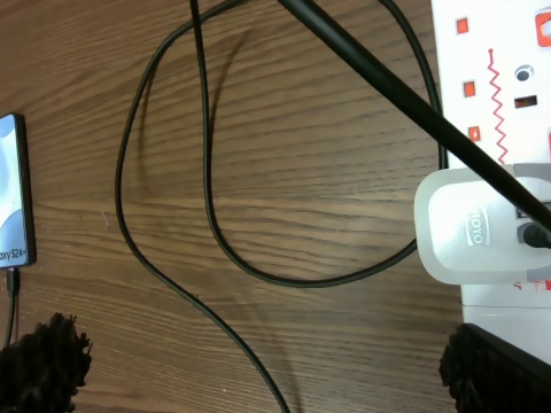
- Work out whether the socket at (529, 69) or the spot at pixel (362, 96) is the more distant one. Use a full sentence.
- Seen from the camera, of the socket at (529, 69) and the spot at pixel (362, 96) the further one is the spot at pixel (362, 96).
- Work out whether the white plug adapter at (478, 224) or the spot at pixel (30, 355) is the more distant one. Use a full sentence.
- Seen from the camera, of the white plug adapter at (478, 224) and the spot at pixel (30, 355) the further one is the white plug adapter at (478, 224).
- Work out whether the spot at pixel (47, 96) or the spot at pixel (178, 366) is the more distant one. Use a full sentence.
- Seen from the camera, of the spot at pixel (47, 96) and the spot at pixel (178, 366) the further one is the spot at pixel (47, 96).
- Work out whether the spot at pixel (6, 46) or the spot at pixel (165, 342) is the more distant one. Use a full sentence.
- Seen from the camera, of the spot at pixel (6, 46) and the spot at pixel (165, 342) the further one is the spot at pixel (6, 46).
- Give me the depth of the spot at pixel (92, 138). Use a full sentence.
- Seen from the camera, the spot at pixel (92, 138) lies at a depth of 33.9 cm.
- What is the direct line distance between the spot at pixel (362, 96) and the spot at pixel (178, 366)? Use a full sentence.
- The distance separating the spot at pixel (362, 96) and the spot at pixel (178, 366) is roughly 24.3 cm.
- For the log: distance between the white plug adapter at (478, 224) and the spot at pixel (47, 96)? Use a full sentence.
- The white plug adapter at (478, 224) and the spot at pixel (47, 96) are 39.7 cm apart.
